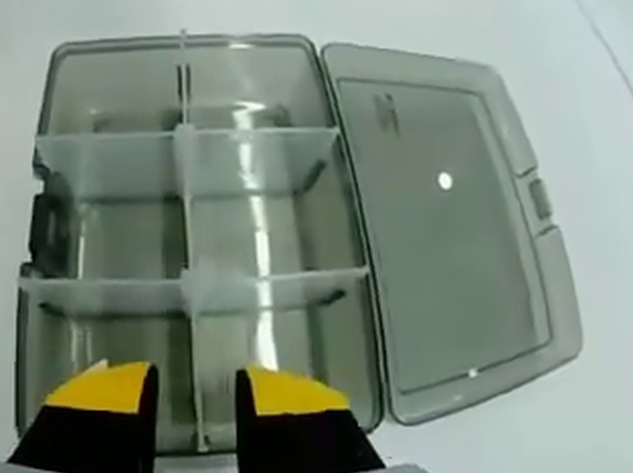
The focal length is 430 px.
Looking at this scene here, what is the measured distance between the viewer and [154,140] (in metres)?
0.138

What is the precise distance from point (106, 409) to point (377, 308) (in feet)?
0.297

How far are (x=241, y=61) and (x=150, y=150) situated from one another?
6.2 centimetres

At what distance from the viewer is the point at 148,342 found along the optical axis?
159mm

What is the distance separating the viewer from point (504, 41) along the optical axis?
0.290m

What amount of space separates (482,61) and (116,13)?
9.81 inches

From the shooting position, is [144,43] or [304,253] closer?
[144,43]

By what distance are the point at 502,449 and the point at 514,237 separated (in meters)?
0.105

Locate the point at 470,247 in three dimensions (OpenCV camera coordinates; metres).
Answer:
(0.071, 0.007, 0.186)

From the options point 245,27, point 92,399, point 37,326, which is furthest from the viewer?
point 245,27

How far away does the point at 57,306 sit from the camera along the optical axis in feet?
0.445

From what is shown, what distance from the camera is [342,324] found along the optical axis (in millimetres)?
161

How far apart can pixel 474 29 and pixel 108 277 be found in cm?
29.8

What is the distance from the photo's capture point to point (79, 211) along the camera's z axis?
0.167m

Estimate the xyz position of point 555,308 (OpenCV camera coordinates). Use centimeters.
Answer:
(12.0, 3.8, 18.6)

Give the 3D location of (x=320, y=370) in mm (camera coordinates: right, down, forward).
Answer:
(4, 56, 173)

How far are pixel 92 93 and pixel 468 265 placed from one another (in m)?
0.186

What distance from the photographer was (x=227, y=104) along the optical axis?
200 mm

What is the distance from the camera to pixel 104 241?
0.549 feet

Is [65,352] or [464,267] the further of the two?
[464,267]

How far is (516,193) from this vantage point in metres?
0.205

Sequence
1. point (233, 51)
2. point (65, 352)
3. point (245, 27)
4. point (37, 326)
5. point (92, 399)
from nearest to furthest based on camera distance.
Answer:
point (92, 399)
point (37, 326)
point (65, 352)
point (233, 51)
point (245, 27)

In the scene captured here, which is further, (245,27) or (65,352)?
(245,27)
